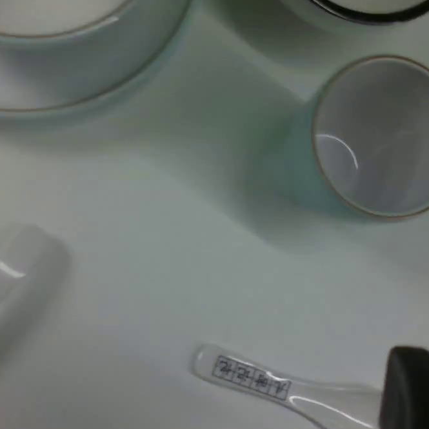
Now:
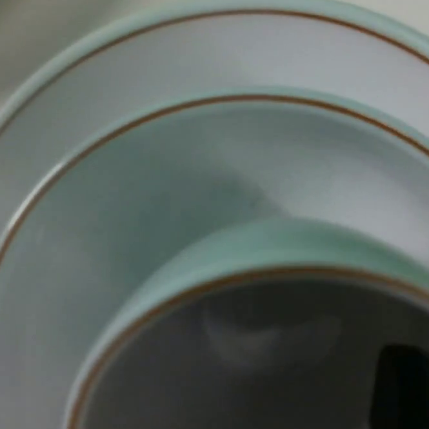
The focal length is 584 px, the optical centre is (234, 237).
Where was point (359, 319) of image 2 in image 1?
out of view
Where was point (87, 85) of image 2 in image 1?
out of view
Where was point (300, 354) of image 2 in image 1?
out of view
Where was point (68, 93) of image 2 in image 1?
out of view
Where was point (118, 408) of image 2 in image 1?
out of view
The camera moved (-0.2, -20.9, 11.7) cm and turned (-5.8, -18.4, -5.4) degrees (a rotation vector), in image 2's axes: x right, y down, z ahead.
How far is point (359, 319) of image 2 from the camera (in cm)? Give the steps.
In image 1: out of view, so can't triangulate
Depth ≈ 16.4 cm
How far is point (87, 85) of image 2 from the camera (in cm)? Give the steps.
In image 1: out of view, so can't triangulate
Depth ≈ 16.6 cm
